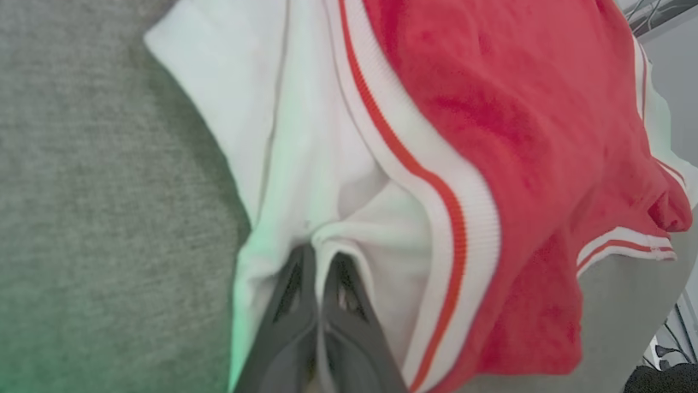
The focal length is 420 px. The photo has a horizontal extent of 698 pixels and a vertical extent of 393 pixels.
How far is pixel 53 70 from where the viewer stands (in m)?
0.065

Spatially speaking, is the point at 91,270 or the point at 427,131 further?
the point at 427,131

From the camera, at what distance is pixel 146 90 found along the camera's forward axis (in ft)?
0.253

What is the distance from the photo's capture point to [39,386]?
2.39 inches

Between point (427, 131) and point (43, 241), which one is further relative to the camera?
point (427, 131)

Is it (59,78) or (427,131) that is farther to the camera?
(427,131)

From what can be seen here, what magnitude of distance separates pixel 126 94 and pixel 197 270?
1.41 inches

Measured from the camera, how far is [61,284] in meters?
0.064

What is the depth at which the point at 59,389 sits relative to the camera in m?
0.063

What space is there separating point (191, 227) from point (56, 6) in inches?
1.77

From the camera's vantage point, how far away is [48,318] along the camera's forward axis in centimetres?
6.3

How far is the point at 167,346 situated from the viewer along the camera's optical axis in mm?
75

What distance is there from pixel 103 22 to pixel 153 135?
22mm

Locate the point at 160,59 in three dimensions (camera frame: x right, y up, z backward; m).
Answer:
(-0.036, 0.026, -0.076)

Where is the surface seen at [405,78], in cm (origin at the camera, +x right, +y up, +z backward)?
(1.5, 3.1, -10.9)

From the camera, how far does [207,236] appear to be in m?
0.083

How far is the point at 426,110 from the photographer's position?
0.365ft

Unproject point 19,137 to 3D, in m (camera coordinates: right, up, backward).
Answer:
(-0.051, 0.009, -0.061)
